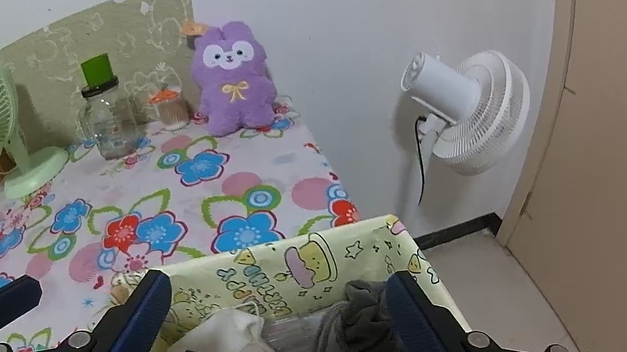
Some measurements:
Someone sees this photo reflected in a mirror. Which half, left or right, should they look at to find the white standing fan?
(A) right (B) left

B

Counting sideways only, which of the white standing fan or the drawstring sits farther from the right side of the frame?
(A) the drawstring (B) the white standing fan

A

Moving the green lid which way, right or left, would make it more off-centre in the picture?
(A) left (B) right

A

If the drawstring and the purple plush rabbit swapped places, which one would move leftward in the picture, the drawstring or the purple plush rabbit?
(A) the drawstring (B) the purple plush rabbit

A

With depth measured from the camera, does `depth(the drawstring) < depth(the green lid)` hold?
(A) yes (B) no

A

